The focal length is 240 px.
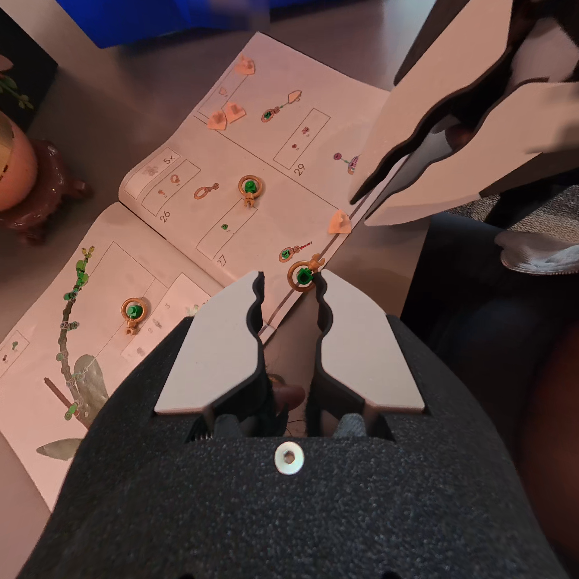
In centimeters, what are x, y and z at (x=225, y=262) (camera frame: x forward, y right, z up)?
(18.6, -4.9, 2.1)

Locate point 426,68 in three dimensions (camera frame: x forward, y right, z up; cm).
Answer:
(10.7, 6.0, 9.8)

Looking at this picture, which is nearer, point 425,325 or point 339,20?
point 339,20

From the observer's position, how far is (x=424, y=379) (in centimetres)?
6.9

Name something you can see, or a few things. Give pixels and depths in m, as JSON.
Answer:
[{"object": "green stud", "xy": [301, 277], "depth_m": 0.144}, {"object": "instruction booklet", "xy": [200, 175], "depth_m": 0.203}, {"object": "grey table", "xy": [103, 103], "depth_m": 0.230}]

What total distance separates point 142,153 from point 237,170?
9.2 centimetres

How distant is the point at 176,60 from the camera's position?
226 mm

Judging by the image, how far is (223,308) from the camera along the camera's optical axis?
0.321 ft

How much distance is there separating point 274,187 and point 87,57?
0.25 metres

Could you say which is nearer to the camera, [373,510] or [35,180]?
[373,510]

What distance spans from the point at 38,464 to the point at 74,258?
0.16 meters

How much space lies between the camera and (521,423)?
171 millimetres

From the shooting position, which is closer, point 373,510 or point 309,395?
point 373,510

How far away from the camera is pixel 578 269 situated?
183 millimetres

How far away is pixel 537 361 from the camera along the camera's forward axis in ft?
0.59

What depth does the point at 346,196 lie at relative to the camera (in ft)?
0.60

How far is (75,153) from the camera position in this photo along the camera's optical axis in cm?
22.6

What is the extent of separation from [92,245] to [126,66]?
17.8cm
